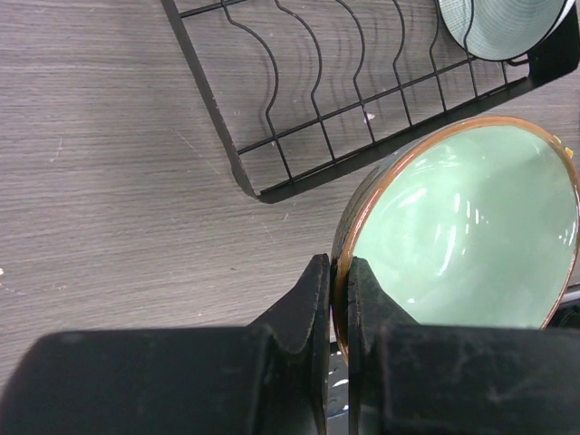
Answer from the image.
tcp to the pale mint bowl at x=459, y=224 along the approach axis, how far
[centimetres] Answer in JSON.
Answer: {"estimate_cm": 3.0}
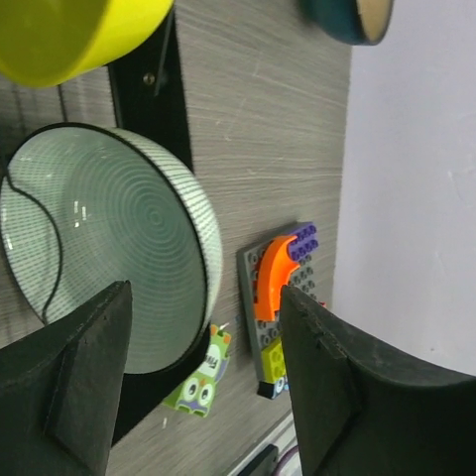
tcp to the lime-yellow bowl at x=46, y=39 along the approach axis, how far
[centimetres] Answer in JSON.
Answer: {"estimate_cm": 7.6}
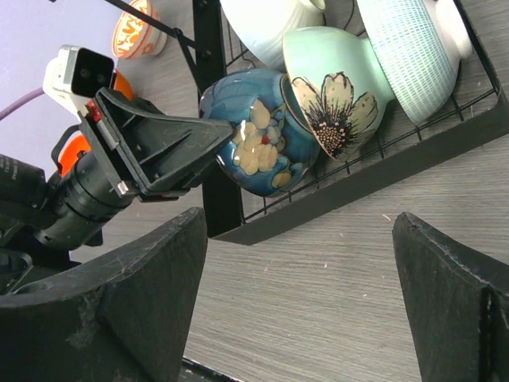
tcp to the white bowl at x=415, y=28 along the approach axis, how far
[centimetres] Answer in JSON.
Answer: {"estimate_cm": 15.1}
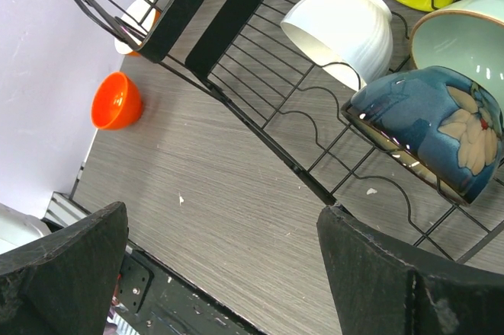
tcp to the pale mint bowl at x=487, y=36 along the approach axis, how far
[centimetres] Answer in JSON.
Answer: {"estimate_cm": 15.1}
